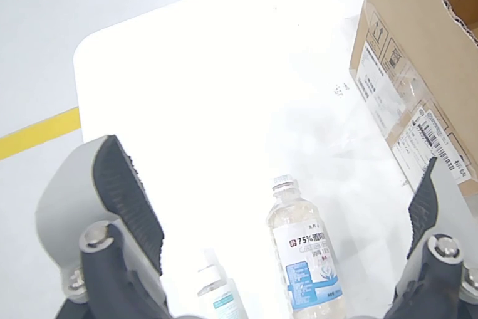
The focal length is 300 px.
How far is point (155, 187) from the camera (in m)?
0.438
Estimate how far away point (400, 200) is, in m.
0.406
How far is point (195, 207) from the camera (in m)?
0.424
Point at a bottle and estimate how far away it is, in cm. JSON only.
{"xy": [304, 252], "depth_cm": 33.6}
